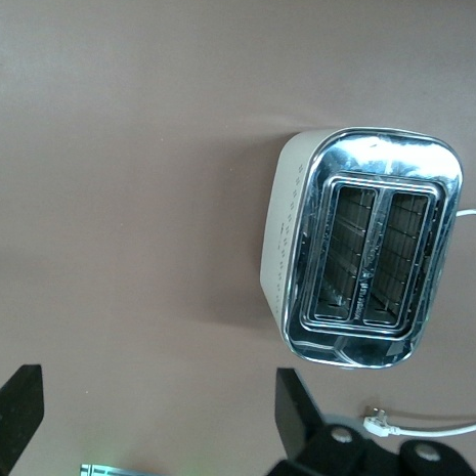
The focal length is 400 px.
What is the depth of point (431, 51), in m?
0.519
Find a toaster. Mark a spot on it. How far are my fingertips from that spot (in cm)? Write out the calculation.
Where the fingertips would meet: pixel (162, 376), depth ≈ 16.4 cm
Toaster: pixel (364, 199), depth ≈ 40.8 cm
Ahead = object depth - fingertip depth = 40.8 - 16.4 = 24.4 cm
Right of the fingertips ≈ 19.3 cm
Down from the fingertips ≈ -9.4 cm
Straight-line distance = sqrt(ahead^2 + right^2 + down^2) = sqrt(24.4^2 + 19.3^2 + (-9.4)^2) = 32.5 cm
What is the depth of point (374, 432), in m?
0.640
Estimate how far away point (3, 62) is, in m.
0.535
